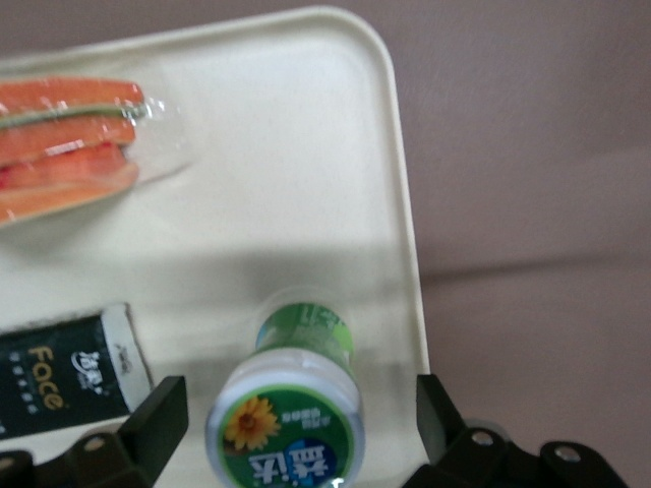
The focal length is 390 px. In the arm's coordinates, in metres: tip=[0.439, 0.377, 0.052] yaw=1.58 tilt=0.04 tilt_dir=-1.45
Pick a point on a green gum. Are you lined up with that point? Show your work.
Green gum: pixel (290, 408)
Going straight down, the gripper lands at: (305, 379)
Error right in the picture: about -0.002 m
Error up in the picture: about 0.003 m
Picture right, in the arm's axes = (cos(yaw), sin(yaw)) = (cos(1.58), sin(1.58)) = (-0.009, 1.000)
Picture up, in the arm's axes = (-sin(yaw), cos(yaw)) = (-1.000, -0.009)
Move = error right * picture right + error up * picture up = -0.002 * (-0.009, 1.000) + 0.003 * (-1.000, -0.009) = (-0.003, -0.002) m
New position = tip + move = (0.439, 0.377) + (-0.003, -0.002) = (0.436, 0.375) m
Length of the move = sqrt((-0.003)^2 + (-0.002)^2) = 0.004 m
Lined up (within 0.02 m)? 0.004 < 0.02, so yes
